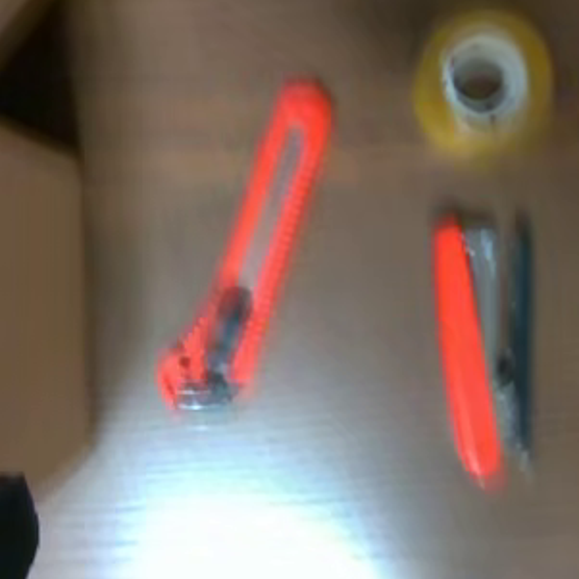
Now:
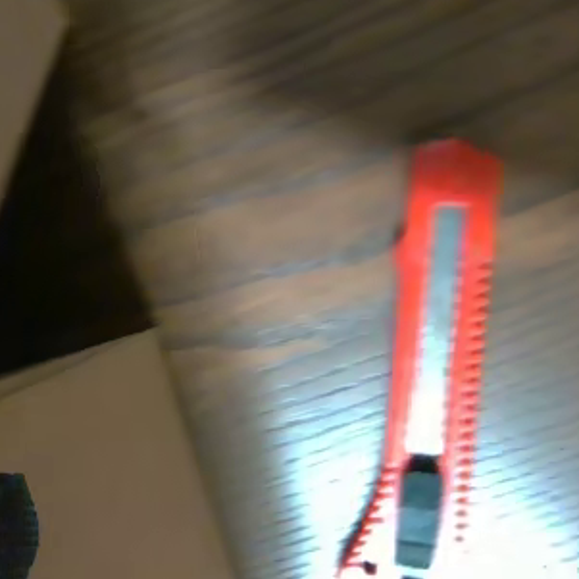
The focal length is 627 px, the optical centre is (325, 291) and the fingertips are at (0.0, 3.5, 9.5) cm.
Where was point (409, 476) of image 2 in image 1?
[227, 298]
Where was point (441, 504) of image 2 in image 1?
[246, 323]
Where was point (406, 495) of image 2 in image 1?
[222, 311]
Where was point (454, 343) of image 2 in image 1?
[280, 216]
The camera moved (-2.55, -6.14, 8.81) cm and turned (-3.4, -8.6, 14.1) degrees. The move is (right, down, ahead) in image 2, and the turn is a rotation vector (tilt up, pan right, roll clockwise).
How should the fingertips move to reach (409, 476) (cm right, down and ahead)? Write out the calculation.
In image 1: (227, 298)
Lens distortion: small
Without the rotation = (227, 298) rotated by (3.4, 8.6, -14.1) degrees = (321, 273)
Shift in y = 273 − 476 = -203 px
Pixels from centre = 273 − 291 = -18 px
Depth = (focal length × move down − pixels from centre × move ahead) ÷ shift = (627 × (-6.14) − (-18) × 8.81) ÷ (-203) = (-3849.78 − (-158.58)) ÷ (-203) = -3691.2 ÷ (-203) = 18.2 cm
Right of the camera = (x − centre x) × depth ÷ focal length = (409 − 325) × 18.2 ÷ 627 = 2.4 cm
Down from the camera = (y − centre y) × depth ÷ focal length = (476 − 291) × 18.2 ÷ 627 = 5.4 cm
Offset = (right, down, depth) − fingertips = (2.4, 5.4, 18.2) − (0.0, 3.5, 9.5) = (2.4, 1.9, 8.7) cm
Between the fingers? no
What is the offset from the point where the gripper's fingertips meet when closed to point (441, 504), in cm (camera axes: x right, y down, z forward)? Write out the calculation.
In image 1: (246, 323)
Lens distortion: small
Without the rotation = (246, 323) rotated by (3.4, 8.6, -14.1) degrees = (345, 293)
Shift in y = 293 − 504 = -211 px
Pixels from centre = 293 − 291 = 2 px
Depth = (focal length × move down − pixels from centre × move ahead) ÷ shift = (627 × (-6.14) − 2 × 8.81) ÷ (-211) = (-3849.78 − 17.62) ÷ (-211) = -3867.4 ÷ (-211) = 18.3 cm
Right of the camera = (x − centre x) × depth ÷ focal length = (441 − 325) × 18.3 ÷ 627 = 3.4 cm
Down from the camera = (y − centre y) × depth ÷ focal length = (504 − 291) × 18.3 ÷ 627 = 6.2 cm
Offset = (right, down, depth) − fingertips = (3.4, 6.2, 18.3) − (0.0, 3.5, 9.5) = (3.4, 2.7, 8.8) cm
Between the fingers? no
